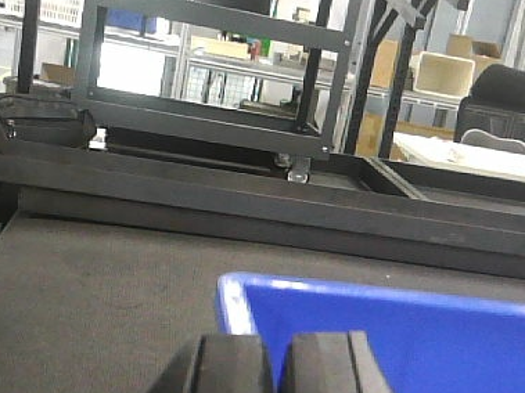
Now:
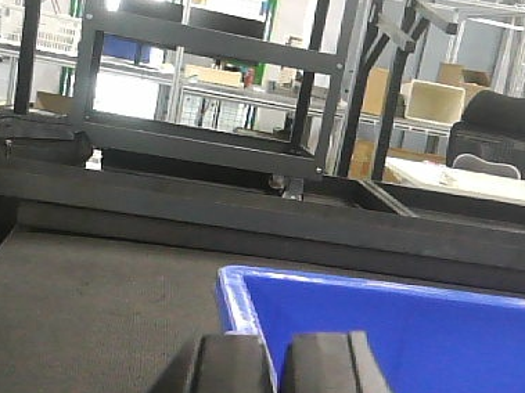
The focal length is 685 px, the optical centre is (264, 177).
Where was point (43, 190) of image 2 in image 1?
[45, 175]
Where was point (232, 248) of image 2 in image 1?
[235, 234]
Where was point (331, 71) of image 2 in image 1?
[339, 47]
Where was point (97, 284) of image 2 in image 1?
[99, 274]
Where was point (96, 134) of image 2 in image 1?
[100, 113]
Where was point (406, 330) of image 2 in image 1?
[410, 337]
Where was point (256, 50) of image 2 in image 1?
[263, 26]
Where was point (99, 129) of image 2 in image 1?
[102, 107]
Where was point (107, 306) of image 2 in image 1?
[108, 298]
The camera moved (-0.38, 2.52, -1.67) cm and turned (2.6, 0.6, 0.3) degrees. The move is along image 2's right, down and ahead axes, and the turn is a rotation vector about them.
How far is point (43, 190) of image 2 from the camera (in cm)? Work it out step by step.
In image 1: (45, 175)
Lens distortion: small
Corrected for the turn = (45, 175) rotated by (-2.6, -0.6, -0.3) degrees = (37, 207)
Disparity in y = 207 - 190 = 17 px
Pixels from centre = 207 - 177 = 30 px
Depth = (focal length × move down - pixels from centre × move ahead) / disparity = (685 × 2.52 - 30 × (-1.67)) / 17 = (1726.2 - (-50.1)) / 17 = 1776.3 / 17 = 104.5 cm
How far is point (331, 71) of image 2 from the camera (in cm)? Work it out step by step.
In image 1: (339, 47)
Lens distortion: small
Corrected for the turn = (339, 47) rotated by (-2.6, -0.6, -0.3) degrees = (331, 79)
Disparity in y = 79 - 71 = 8 px, too small to triangulate
Depth ≈ 193.1 cm
